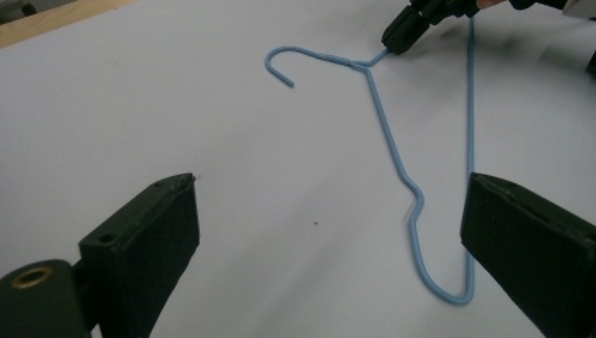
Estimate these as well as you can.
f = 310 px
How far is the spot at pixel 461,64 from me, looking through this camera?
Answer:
312 millimeters
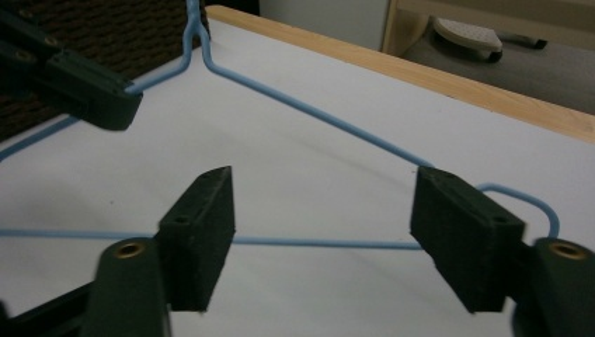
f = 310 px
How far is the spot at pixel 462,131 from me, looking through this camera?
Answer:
330 millimeters
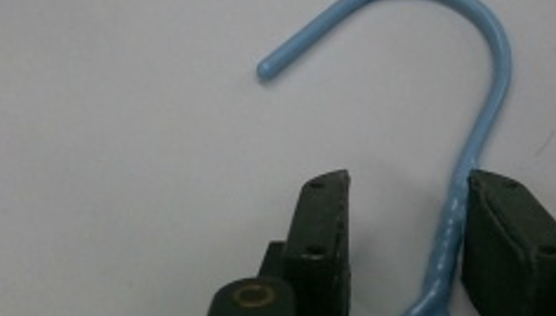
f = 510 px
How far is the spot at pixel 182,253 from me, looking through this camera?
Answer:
114 millimeters
